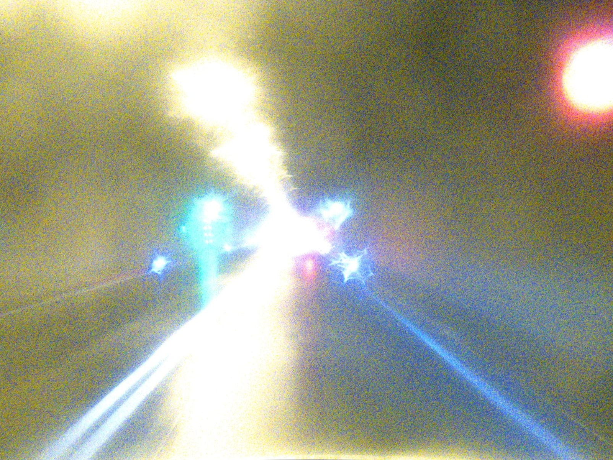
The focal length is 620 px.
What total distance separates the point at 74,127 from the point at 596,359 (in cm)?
1540

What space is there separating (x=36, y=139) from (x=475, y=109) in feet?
35.1

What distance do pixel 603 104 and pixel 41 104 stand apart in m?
12.8

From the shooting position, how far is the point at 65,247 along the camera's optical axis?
58.1 feet

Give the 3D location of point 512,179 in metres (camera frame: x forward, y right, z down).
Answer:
(10.51, 3.52, -0.81)

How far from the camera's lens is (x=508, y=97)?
1014 cm

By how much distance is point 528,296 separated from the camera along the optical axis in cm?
951

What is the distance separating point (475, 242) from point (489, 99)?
2.85m

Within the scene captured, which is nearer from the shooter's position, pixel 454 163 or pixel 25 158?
pixel 454 163

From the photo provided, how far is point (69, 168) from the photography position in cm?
1814

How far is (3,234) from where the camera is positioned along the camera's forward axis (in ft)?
47.2

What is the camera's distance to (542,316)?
8771mm

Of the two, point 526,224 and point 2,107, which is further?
point 2,107

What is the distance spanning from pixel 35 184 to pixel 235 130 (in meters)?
8.17

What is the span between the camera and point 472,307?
10945mm

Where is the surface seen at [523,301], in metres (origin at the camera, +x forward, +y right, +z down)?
(9.48, 3.34, 1.04)

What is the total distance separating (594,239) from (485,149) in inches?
177

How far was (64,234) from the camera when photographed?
18257mm

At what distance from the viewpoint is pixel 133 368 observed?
6840 millimetres

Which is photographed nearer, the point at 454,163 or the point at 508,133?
the point at 508,133

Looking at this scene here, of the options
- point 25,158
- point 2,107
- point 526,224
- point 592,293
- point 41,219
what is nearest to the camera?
point 592,293

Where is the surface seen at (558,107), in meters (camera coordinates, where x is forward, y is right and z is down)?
(6.95, 2.84, -1.31)

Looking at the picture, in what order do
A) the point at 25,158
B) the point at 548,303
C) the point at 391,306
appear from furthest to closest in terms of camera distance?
the point at 25,158
the point at 391,306
the point at 548,303
